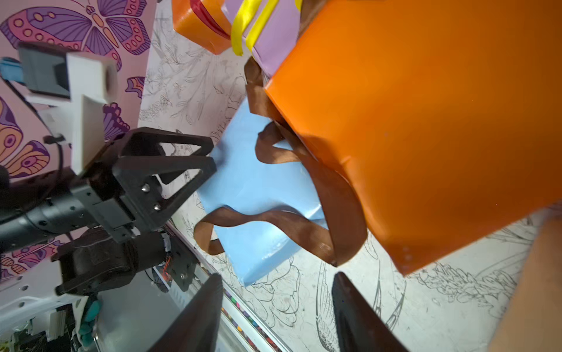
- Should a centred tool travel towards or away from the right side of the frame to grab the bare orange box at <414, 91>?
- Towards.
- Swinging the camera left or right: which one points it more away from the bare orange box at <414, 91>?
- Left.
